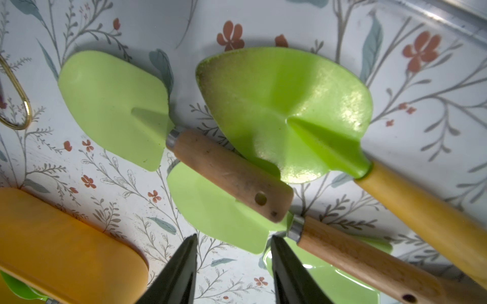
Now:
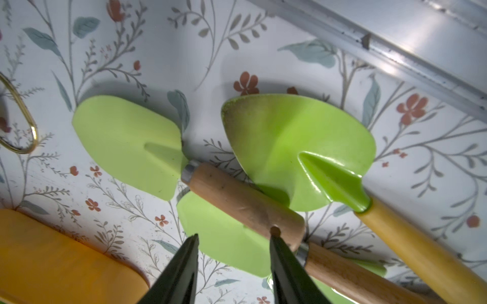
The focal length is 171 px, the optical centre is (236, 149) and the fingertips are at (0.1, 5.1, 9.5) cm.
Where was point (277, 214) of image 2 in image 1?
[264, 181]
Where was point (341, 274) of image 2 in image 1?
[339, 247]
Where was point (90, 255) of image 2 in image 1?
[91, 233]
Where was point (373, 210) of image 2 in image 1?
[374, 174]
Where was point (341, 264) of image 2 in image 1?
[340, 238]
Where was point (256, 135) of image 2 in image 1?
[238, 100]
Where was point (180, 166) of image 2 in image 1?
[165, 132]
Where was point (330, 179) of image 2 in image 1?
[323, 144]
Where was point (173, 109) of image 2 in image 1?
[156, 71]
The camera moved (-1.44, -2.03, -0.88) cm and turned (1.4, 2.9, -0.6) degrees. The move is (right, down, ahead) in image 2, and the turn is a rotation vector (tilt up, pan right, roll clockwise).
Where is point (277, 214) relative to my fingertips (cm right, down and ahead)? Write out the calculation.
In image 1: (264, 181)
Lens distortion: small, but non-square pixels can throw off triangulation
Depth by eye ~ 11.4 cm
Right of the camera ~ 2.7 cm
Down from the camera ~ 4.1 cm
From the fingertips = (right, down, depth) - fingertips = (2.7, 4.1, 11.4) - (0.1, 5.1, 9.5) = (2.6, -1.0, 1.9) cm
Between the fingers? no
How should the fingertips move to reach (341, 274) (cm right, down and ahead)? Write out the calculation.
In image 1: (339, 247)
Lens distortion: small, but non-square pixels can throw off triangulation
Depth by eye ~ 12.7 cm
Right of the camera ~ 7.9 cm
Down from the camera ~ 8.7 cm
From the fingertips = (right, down, depth) - fingertips = (7.9, 8.7, 12.7) - (0.1, 5.1, 9.5) = (7.8, 3.6, 3.2) cm
Between the fingers? no
